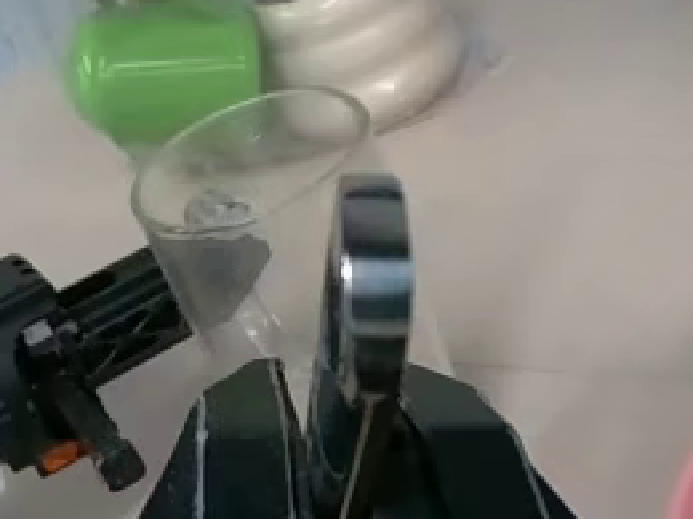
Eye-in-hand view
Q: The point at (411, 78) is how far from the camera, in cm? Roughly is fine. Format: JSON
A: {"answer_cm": 50}
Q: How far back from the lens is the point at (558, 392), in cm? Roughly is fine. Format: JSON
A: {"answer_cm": 33}
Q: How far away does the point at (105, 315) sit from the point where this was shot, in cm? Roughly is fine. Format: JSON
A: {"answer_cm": 30}
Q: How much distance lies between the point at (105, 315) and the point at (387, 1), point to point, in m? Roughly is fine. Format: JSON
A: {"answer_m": 0.25}
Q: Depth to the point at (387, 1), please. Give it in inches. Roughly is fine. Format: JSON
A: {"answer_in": 19}
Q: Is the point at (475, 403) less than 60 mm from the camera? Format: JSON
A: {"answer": false}
